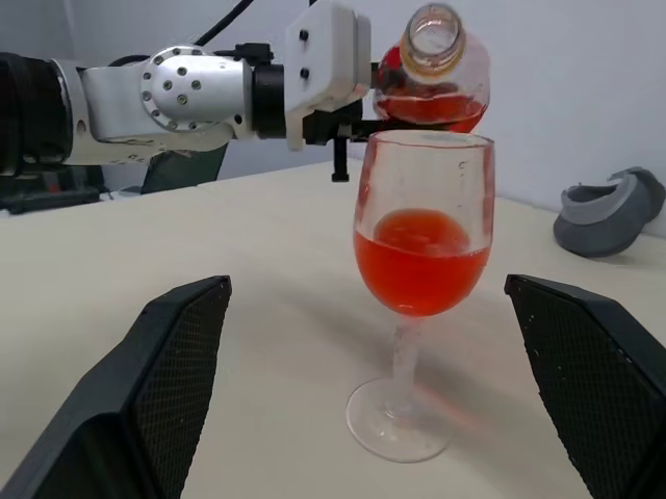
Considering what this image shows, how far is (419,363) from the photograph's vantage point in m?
0.31

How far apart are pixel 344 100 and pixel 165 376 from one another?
0.600 feet

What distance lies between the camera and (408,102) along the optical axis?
0.24 metres

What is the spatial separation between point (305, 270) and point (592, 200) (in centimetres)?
37.9

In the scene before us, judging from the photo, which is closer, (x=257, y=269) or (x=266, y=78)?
(x=266, y=78)

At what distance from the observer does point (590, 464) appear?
0.234 ft

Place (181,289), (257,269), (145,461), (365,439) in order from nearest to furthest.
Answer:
(145,461), (181,289), (365,439), (257,269)

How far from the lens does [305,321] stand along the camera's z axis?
0.36 meters

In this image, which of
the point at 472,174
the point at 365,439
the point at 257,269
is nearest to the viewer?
the point at 472,174

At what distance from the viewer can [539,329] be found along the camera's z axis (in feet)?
0.29

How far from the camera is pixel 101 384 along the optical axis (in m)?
0.06

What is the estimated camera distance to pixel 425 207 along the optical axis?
17.9 cm

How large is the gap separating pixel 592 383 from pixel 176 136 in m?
0.26

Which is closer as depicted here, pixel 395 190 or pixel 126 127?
pixel 395 190

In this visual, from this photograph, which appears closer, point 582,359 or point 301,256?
point 582,359

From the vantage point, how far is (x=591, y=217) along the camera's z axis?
47.4cm

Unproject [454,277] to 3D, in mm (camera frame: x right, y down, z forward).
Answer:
(59, 12, 188)

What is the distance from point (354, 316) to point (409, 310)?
167 mm

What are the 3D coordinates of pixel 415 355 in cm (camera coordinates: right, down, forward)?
(5.2, 6.1, 23.6)

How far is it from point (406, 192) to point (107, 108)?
0.19 m

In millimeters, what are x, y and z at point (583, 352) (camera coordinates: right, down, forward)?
(47, 19, 74)

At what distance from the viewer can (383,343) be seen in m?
0.33

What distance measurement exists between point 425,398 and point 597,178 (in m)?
0.49
